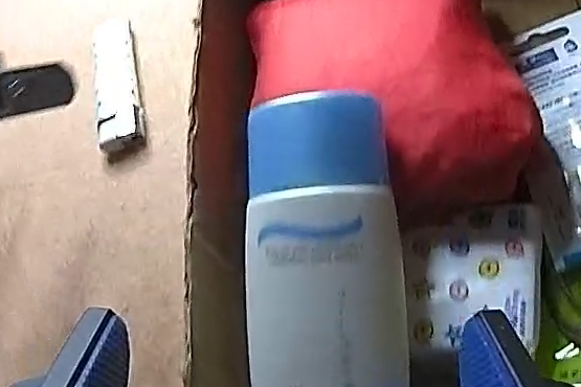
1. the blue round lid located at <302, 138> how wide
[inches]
That'd be about 1.1 in.
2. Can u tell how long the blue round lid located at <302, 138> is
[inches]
It's 1.6 in long.
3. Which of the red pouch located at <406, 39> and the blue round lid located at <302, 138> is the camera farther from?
The farther one is the red pouch.
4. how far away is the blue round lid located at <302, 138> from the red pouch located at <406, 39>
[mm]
Best guess: 60 mm.
